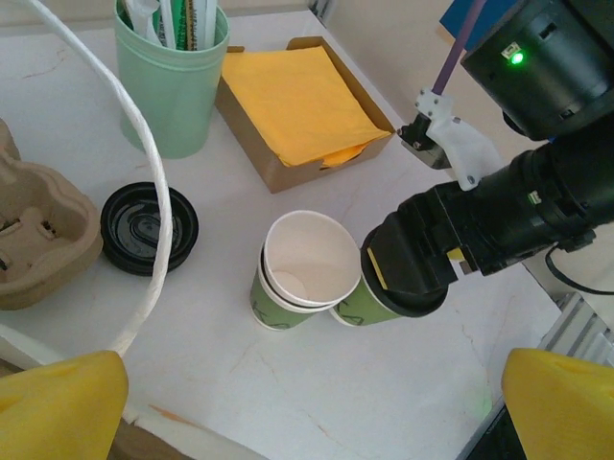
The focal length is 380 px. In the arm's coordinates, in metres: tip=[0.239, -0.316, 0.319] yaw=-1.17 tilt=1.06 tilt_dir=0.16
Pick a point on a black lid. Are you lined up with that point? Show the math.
Black lid: at (130, 213)
Going straight down, the gripper lands at: (184, 438)
Offset right in the image ~ -0.087 m
Offset up in the image ~ 0.193 m
Image right, in the arm's axes = (cos(yaw), sin(yaw)) = (cos(-1.17), sin(-1.17)) = (0.390, -0.921)
Image up, in the arm's axes = (-sin(yaw), cos(yaw)) = (0.921, 0.390)
Move = offset right * image right + offset up * image up = -0.087 * (0.390, -0.921) + 0.193 * (0.921, 0.390) = (0.144, 0.155) m
New position = tip + move = (0.239, -0.316) + (0.144, 0.155) = (0.383, -0.161) m
Length of the move = sqrt(0.144**2 + 0.155**2) = 0.212 m
Lined up (within 0.02 m)? 0.212 >= 0.02, so no
